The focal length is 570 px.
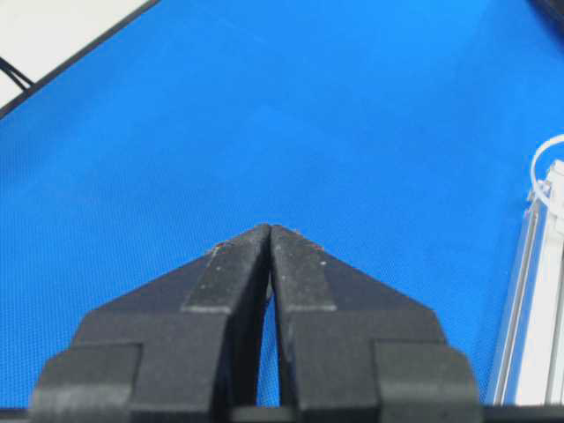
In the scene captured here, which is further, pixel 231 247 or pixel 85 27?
pixel 85 27

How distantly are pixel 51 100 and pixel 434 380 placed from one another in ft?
0.924

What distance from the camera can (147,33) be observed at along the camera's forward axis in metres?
0.354

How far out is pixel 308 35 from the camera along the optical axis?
0.393 metres

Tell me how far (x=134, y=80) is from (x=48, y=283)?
13.8cm

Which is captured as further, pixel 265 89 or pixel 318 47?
pixel 318 47

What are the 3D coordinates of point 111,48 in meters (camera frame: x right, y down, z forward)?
(-0.098, -0.101, 0.337)

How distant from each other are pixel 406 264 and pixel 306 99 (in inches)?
4.91

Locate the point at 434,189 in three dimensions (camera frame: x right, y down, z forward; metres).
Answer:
(0.089, -0.017, 0.325)

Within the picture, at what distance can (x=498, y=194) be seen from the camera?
1.094 feet

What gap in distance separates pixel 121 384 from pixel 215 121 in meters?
0.264

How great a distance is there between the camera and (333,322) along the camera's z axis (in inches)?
3.11

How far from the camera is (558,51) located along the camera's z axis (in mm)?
460

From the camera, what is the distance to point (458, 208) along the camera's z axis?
1.047 ft

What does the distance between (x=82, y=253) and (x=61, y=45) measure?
147 mm

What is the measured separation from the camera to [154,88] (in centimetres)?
32.4

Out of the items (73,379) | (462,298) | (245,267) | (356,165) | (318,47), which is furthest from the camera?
(318,47)

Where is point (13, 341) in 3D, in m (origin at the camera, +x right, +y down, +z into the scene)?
(-0.101, 0.046, 0.217)

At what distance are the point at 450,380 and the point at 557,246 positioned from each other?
0.239m

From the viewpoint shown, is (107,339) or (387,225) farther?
(387,225)

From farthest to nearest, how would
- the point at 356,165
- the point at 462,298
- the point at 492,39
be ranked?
1. the point at 492,39
2. the point at 356,165
3. the point at 462,298

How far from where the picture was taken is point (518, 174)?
34.9 cm

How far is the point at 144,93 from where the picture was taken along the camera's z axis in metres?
0.319
